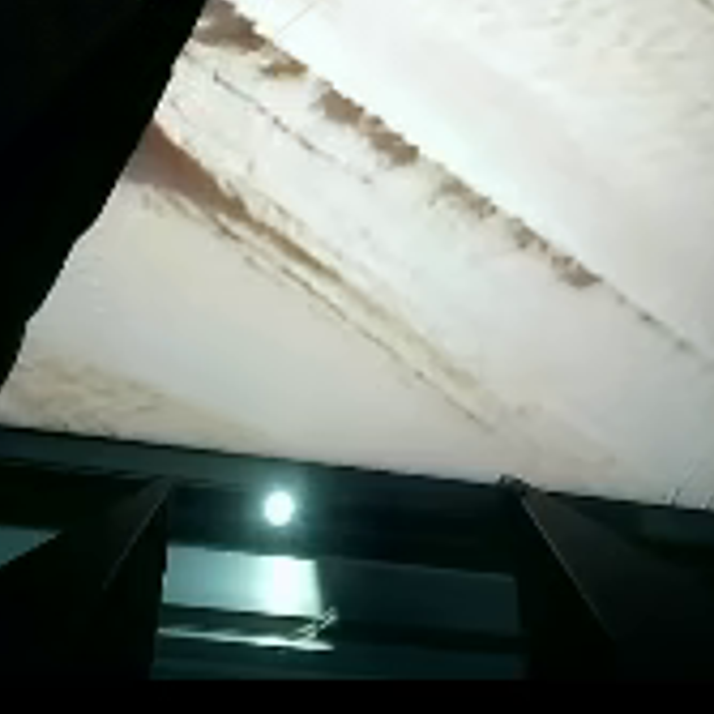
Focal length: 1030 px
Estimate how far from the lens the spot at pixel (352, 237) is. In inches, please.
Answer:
12.7 inches
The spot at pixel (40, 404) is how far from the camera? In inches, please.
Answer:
13.3 inches
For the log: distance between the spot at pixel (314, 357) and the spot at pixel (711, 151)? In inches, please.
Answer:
5.5 inches
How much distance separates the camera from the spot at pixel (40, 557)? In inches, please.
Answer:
4.9 inches
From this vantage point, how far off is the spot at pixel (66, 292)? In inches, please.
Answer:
12.8 inches
